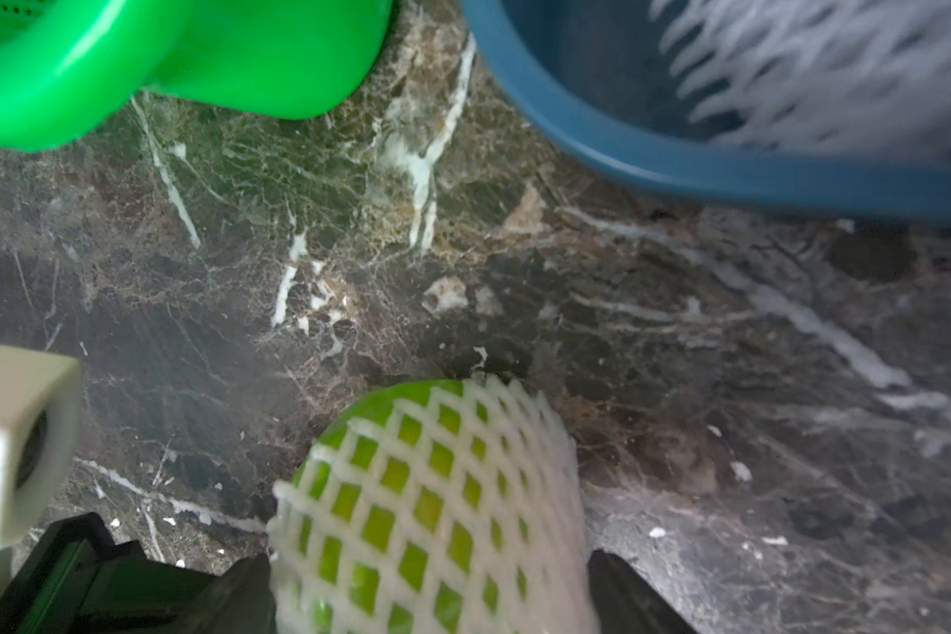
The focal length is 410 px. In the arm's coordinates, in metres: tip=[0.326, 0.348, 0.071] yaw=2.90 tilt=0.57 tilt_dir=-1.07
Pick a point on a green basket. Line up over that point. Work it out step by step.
Green basket: pixel (11, 58)
Going straight down, the gripper lands at: (423, 580)
Offset right in the image ~ -0.052 m
Offset up in the image ~ 0.095 m
Image right, in the arm's axes = (cos(yaw), sin(yaw)) = (cos(2.90), sin(2.90)) = (-0.971, 0.239)
Image up, in the arm's axes = (-sin(yaw), cos(yaw)) = (-0.239, -0.971)
Move = offset right * image right + offset up * image up = -0.052 * (-0.971, 0.239) + 0.095 * (-0.239, -0.971) = (0.028, -0.105) m
Target = tip + move = (0.326, 0.348) + (0.028, -0.105) = (0.354, 0.243) m
Length of the move = sqrt(0.028**2 + (-0.105)**2) = 0.109 m
Lined up already (within 0.02 m)? 0.109 >= 0.02, so no
